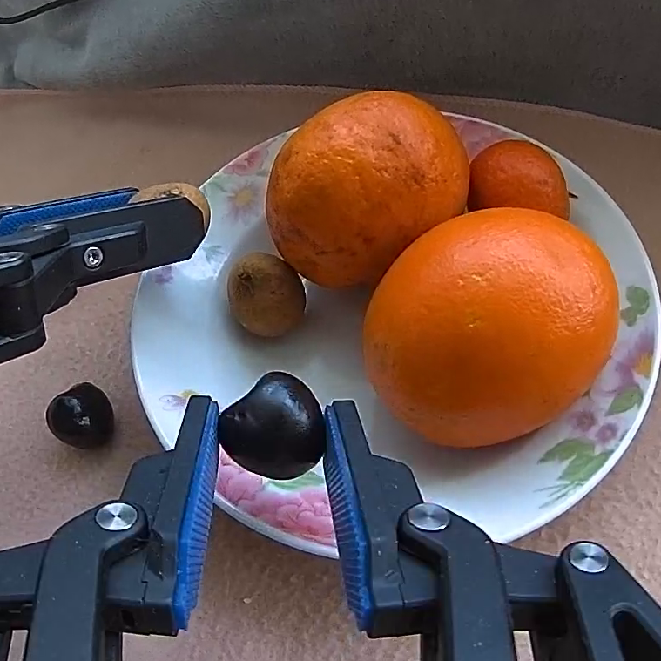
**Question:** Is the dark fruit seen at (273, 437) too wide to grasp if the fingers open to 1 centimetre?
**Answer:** Yes.

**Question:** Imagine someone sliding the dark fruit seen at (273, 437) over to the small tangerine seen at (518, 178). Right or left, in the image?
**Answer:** Right.

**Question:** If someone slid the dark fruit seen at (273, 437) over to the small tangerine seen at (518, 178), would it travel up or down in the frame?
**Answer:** Up.

